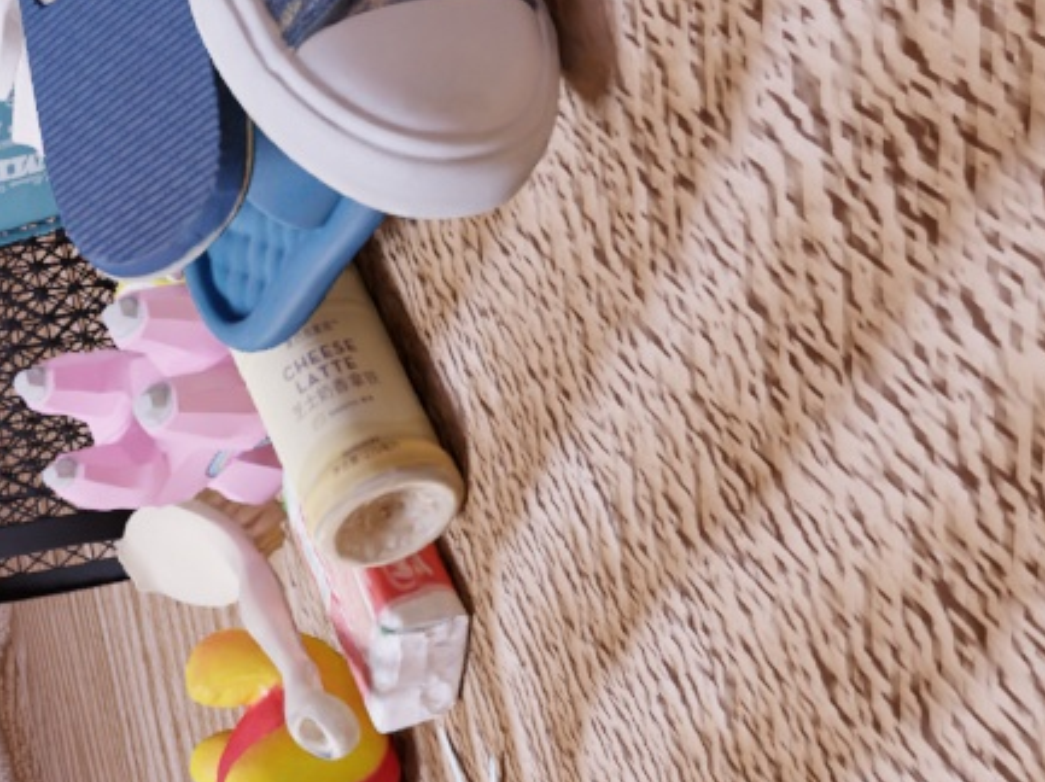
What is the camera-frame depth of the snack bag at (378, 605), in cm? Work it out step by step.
Edge pixels: (284, 492), (393, 732)
Real size across the line of sight ≈ 10.2 cm
Size in the image = sqrt((393 - 284)^2 + (732 - 492)^2) = 264 px
Focal length ≈ 2210 px
Depth = focal length * real size / size in the image = 2210 * 10.2 / 264 = 85.4 cm
